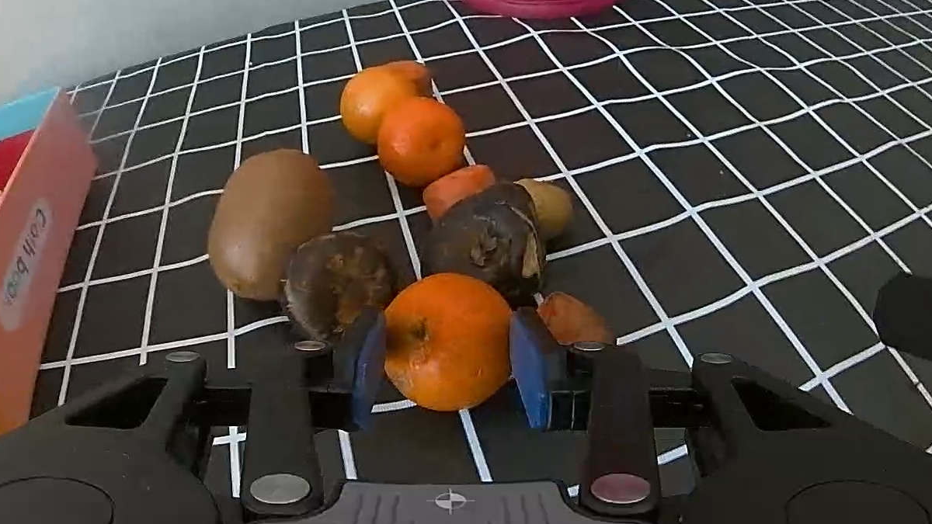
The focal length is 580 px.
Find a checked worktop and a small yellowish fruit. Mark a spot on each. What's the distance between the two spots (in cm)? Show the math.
Checked worktop: at (801, 150), depth ~ 25.7 cm
Small yellowish fruit: at (549, 203), depth ~ 21.9 cm
Offset across the image ~ 14.3 cm
Depth offset = 25.7 - 21.9 = 3.8 cm
Straight-line distance = sqrt(offset across the image**2 + depth offset**2) = sqrt(14.3**2 + 3.8**2) = 14.8 cm
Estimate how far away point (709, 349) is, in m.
0.180
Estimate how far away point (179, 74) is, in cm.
39.4
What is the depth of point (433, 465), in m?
0.160
